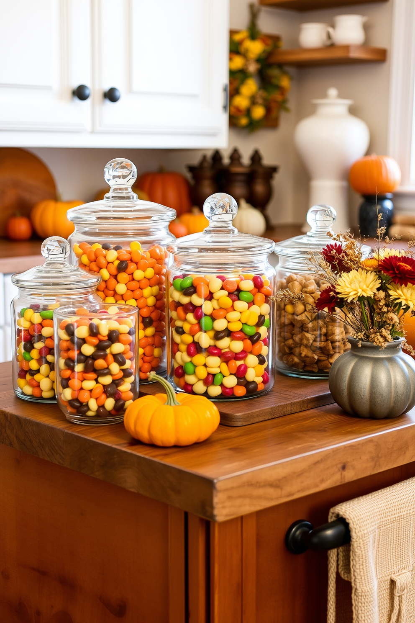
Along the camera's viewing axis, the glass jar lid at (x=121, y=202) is 1.60 m out.
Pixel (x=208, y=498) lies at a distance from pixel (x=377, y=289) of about 0.36 m.
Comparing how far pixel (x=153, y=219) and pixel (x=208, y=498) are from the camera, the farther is pixel (x=153, y=219).
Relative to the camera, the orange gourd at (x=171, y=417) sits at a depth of 1.34 m.
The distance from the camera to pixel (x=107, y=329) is 1.39 m.
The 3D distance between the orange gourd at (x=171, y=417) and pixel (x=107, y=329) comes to 0.14 m.
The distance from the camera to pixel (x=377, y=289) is 1.42 m.
